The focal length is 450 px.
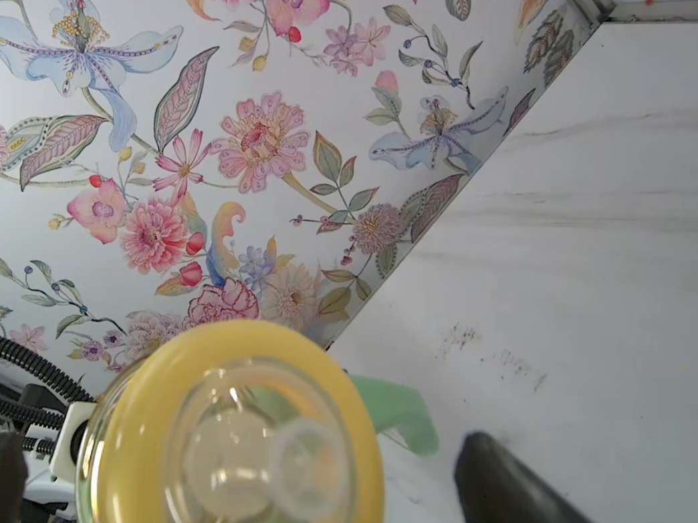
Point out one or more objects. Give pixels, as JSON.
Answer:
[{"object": "yellow nipple ring", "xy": [138, 447]}]

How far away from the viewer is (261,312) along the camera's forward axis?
79.8 cm

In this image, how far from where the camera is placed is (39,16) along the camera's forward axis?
475mm

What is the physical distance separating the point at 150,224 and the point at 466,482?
2.123 ft

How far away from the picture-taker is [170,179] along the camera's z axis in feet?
2.09

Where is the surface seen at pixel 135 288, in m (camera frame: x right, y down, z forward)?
(-0.353, 0.044, 0.689)

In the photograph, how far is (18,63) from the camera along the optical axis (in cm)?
48.7

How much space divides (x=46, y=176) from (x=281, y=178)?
357 mm

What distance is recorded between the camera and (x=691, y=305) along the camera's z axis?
0.50m

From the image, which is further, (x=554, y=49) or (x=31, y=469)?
(x=554, y=49)

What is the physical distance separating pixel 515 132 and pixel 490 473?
2.328 ft

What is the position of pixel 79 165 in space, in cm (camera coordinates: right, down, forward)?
(-39.1, -12.9, 57.4)

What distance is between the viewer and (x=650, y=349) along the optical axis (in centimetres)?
49.9

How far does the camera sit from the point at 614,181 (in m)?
0.60

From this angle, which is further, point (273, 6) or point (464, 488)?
point (273, 6)

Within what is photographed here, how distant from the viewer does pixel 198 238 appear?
695mm

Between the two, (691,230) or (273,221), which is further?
(273,221)

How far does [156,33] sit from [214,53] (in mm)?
84
